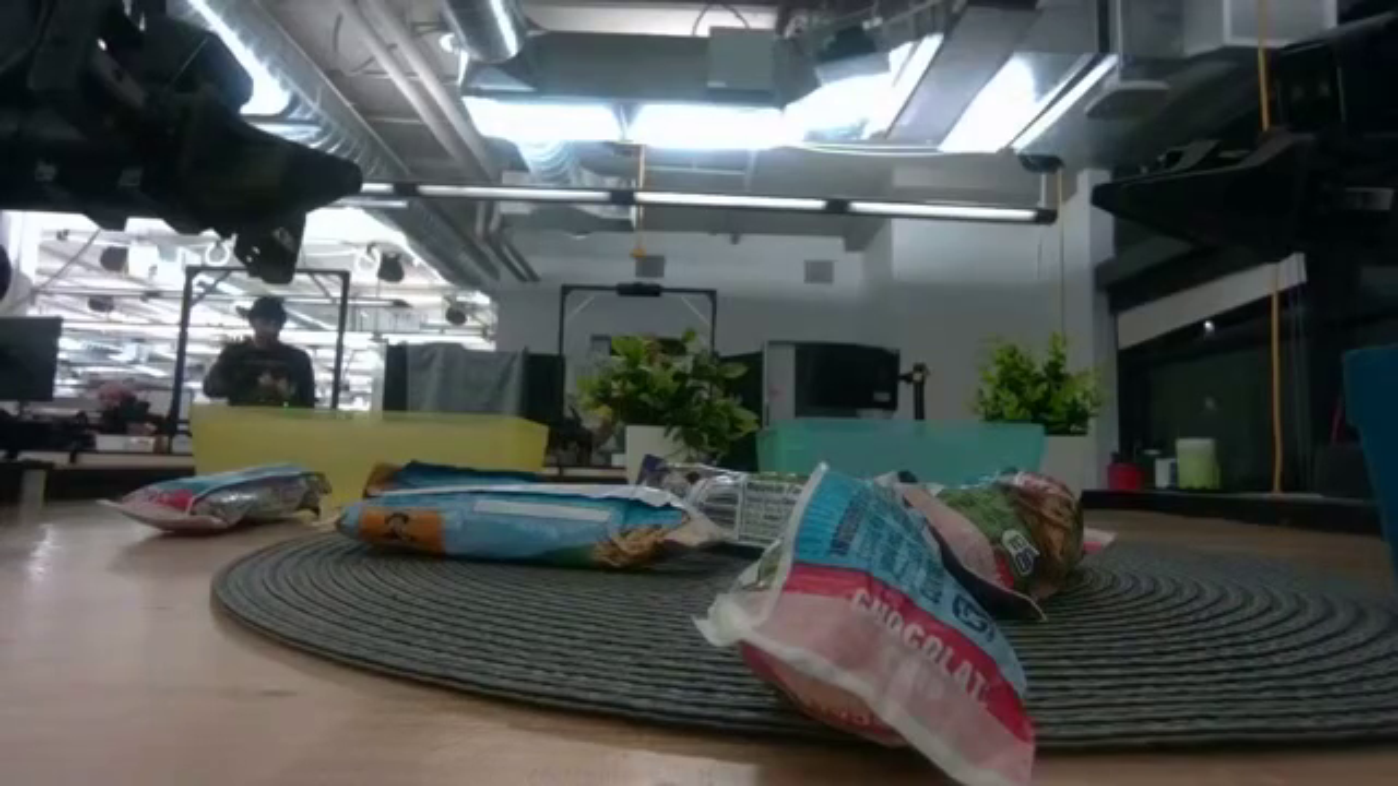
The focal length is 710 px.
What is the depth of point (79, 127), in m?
0.307
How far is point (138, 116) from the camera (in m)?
0.341
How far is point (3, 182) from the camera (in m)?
0.363
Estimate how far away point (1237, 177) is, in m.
0.354
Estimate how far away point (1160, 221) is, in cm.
37.1
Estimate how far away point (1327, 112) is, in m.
0.362
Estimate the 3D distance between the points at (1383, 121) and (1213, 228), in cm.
8.9
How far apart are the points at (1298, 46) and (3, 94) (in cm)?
68.9
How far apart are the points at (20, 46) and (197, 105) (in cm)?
10.6
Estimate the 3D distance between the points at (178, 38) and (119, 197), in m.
0.093
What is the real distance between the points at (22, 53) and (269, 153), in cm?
13.3
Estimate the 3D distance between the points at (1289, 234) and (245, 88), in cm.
57.2
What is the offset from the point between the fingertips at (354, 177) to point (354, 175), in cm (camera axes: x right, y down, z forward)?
0.2, 0.0, -0.4
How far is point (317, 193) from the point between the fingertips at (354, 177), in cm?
2.1
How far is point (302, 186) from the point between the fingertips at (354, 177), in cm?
2.6
